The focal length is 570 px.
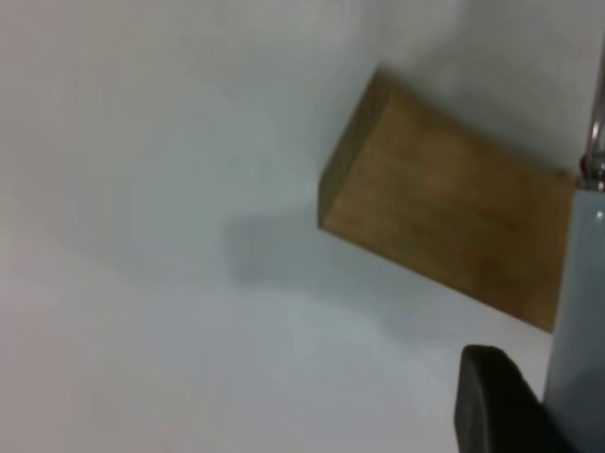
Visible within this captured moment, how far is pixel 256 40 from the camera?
0.444 feet

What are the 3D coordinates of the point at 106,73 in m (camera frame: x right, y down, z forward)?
(-0.047, -0.039, 0.142)

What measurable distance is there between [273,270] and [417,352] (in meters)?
0.051

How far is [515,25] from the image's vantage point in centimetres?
13.1

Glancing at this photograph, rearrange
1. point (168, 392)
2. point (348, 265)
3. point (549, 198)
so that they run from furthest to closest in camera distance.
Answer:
point (168, 392), point (348, 265), point (549, 198)

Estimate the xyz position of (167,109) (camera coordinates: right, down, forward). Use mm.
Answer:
(-33, -31, 145)

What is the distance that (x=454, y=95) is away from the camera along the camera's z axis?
14.1 cm

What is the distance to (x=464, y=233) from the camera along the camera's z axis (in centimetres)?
13.0

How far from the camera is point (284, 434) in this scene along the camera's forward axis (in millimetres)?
190

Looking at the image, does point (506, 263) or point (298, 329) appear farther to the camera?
point (298, 329)

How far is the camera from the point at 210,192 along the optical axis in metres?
0.155

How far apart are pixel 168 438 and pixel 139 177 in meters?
0.093

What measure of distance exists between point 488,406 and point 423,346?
2.95 inches

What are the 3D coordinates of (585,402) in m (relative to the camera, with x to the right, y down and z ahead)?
(0.055, 0.033, 0.111)

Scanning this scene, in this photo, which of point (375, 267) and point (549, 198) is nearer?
point (549, 198)

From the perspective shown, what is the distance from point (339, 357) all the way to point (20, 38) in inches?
4.80

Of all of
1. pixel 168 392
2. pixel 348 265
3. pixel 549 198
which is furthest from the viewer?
pixel 168 392

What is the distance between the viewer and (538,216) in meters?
0.128

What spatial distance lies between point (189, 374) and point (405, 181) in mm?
98

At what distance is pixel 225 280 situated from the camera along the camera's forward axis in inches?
6.57

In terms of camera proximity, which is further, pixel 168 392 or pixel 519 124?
pixel 168 392

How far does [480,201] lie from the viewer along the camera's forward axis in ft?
0.418

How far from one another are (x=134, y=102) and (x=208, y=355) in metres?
0.080
